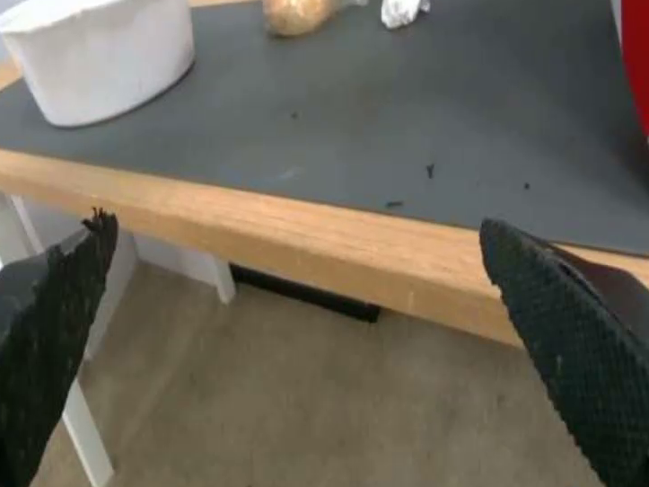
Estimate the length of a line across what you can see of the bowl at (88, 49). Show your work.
True size ≈ 19.0 cm
Edges: (24, 76), (190, 9)
Size in pixels = √((190 - 24)² + (76 - 9)²) = 179 px
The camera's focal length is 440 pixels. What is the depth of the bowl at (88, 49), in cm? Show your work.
Distance from the camera = focal length · true size / size in pixels = 440 · 19.0 / 179 = 46.7 cm
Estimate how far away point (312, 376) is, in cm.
120.1
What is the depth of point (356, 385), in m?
1.156
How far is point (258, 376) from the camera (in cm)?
124.7
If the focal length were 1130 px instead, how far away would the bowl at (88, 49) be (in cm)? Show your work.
Distance from the camera = focal length · true size / size in pixels = 1130 · 19.0 / 179 = 119.9 cm
